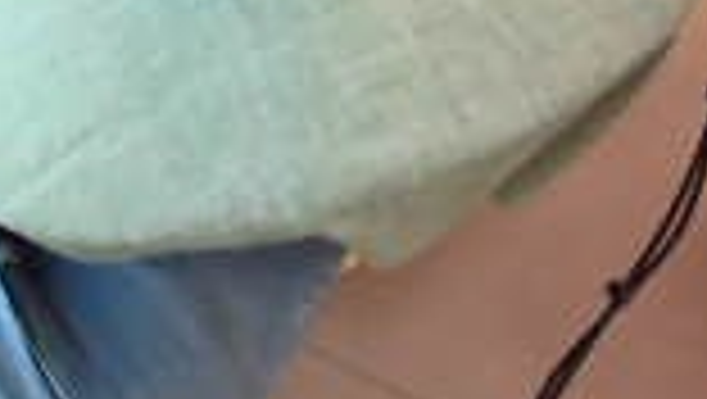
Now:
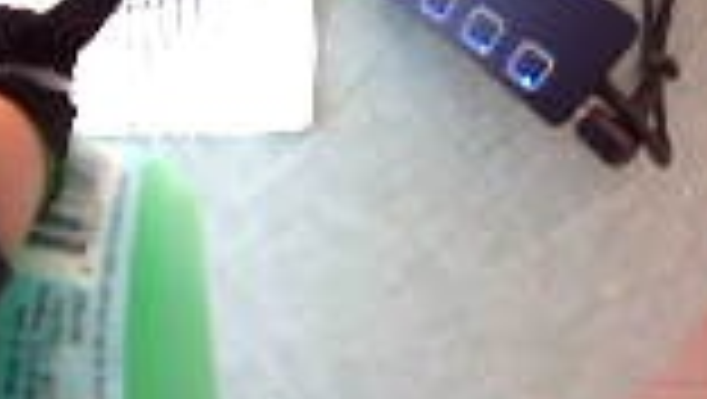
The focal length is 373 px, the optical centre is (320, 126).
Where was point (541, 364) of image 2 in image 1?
out of view
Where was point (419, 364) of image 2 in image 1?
out of view
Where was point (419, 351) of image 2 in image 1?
out of view
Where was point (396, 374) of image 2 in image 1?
out of view
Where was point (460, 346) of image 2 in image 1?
out of view
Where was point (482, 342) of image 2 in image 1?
out of view
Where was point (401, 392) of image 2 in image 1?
out of view
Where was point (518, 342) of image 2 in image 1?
out of view
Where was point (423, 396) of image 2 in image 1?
out of view
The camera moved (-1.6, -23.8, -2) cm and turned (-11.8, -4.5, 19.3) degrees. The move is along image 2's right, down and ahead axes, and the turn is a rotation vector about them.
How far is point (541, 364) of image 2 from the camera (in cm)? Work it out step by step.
Match in image 1: out of view, so can't triangulate
Depth by eye ≈ 11.8 cm
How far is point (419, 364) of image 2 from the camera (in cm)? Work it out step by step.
Match in image 1: out of view, so can't triangulate
Depth by eye ≈ 13.5 cm
